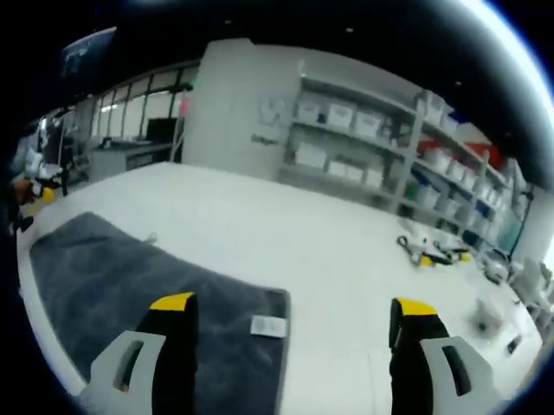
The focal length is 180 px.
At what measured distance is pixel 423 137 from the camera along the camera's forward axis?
83.62 inches

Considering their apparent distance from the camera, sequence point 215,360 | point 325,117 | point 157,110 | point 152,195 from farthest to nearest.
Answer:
point 157,110, point 325,117, point 152,195, point 215,360

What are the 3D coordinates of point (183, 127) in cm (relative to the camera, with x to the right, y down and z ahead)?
(-176.8, -147.4, 242.2)

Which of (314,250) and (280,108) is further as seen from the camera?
(280,108)

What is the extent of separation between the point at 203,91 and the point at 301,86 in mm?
1571

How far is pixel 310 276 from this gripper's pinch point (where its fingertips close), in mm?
267

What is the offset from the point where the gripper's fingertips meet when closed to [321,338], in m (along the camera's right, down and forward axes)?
(0.040, 0.139, 0.113)

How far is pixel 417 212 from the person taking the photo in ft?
8.233

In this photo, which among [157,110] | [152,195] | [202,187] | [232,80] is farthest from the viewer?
[157,110]

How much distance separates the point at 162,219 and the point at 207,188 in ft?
1.080

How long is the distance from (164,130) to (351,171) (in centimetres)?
346.5

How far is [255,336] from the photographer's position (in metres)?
0.221

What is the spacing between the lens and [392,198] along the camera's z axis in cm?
215.9

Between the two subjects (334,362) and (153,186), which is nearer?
(334,362)

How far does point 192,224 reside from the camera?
1.505ft

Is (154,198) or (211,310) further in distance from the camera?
(154,198)

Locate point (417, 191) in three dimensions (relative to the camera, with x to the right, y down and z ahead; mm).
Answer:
(1849, -351, 2160)

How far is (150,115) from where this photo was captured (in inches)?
111.99

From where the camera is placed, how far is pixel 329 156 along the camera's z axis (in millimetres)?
2504

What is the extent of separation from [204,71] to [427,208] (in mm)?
4169

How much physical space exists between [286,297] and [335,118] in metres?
1.966

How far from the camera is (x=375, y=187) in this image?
7.281 feet

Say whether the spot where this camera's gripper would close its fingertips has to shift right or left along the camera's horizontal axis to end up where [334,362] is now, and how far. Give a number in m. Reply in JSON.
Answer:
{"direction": "right", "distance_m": 0.055}

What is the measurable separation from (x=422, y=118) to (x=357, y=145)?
107.5 centimetres

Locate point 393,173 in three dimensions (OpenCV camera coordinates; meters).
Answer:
(1.605, -0.656, 2.452)

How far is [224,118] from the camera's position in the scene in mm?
2350

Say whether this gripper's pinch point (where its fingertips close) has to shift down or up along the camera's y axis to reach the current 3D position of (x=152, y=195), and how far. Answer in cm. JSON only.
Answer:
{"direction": "up", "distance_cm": 13.2}
